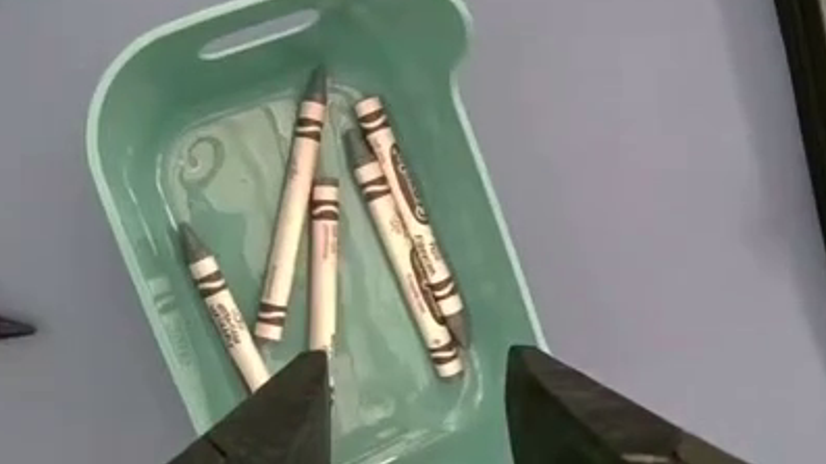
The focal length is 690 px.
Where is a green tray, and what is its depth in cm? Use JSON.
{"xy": [194, 107], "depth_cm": 21.4}
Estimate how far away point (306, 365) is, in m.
0.100
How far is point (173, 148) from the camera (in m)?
0.218
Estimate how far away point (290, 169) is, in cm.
22.3
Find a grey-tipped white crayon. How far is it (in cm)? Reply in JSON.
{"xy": [375, 186], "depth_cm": 22.9}
